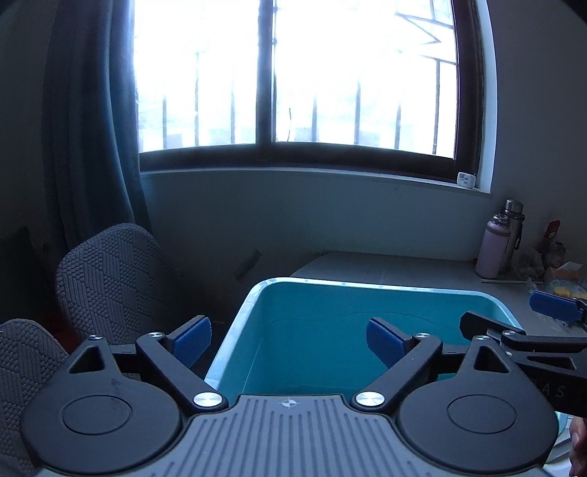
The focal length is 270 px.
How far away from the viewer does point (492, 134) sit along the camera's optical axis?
24.67 inches

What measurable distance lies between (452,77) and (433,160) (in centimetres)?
32.7

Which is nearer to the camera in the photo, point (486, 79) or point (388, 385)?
point (388, 385)

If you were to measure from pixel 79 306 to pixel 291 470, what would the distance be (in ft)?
2.078

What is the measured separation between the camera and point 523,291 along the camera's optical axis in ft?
1.996

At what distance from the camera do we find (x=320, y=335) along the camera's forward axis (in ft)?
1.110

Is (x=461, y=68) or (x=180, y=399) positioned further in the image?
(x=461, y=68)

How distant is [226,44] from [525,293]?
4.078ft

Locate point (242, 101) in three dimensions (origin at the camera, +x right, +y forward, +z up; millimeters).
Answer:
(-163, 806, 508)

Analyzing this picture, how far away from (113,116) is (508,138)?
1.215 m

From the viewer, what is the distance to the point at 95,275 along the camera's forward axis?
0.535 m

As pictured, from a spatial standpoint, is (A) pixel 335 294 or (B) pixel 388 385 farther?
(A) pixel 335 294

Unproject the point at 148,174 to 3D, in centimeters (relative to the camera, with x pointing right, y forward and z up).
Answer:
(-48.0, 81.3, 27.1)

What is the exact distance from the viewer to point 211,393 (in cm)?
6.3

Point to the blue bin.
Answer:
(256,290)

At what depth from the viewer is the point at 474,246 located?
75.7 centimetres

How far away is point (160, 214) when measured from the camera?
868mm

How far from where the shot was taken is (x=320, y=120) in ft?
2.744
